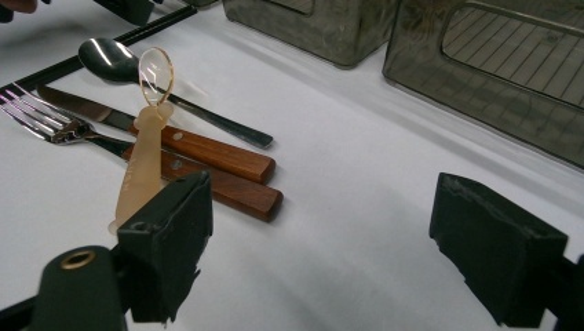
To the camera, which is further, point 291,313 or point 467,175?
point 467,175

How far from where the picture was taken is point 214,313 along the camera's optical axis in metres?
0.122

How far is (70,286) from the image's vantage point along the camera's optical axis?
0.052 meters

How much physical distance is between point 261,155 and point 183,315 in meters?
0.082

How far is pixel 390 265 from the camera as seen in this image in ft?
0.430

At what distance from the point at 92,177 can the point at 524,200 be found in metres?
0.232

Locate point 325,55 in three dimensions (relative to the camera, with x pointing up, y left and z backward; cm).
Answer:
(8.3, -2.6, -22.7)

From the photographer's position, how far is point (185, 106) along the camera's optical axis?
0.673 feet

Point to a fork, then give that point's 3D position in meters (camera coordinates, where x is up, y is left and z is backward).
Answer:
(48, 117), at (0.032, 0.164, -0.201)

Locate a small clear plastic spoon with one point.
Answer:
(148, 138)

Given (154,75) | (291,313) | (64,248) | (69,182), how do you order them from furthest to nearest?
(154,75) > (69,182) > (64,248) > (291,313)

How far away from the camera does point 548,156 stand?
0.163 metres

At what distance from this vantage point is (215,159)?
162 millimetres

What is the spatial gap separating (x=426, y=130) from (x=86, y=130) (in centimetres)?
21.4

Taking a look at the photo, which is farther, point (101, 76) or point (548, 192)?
point (101, 76)

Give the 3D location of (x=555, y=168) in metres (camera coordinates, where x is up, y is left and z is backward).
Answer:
(-0.002, -0.141, -0.158)

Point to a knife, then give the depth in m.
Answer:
[214, 152], 0.165 m

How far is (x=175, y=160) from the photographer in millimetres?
163

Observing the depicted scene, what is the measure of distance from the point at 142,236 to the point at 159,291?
1.3cm

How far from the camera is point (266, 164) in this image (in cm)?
15.7
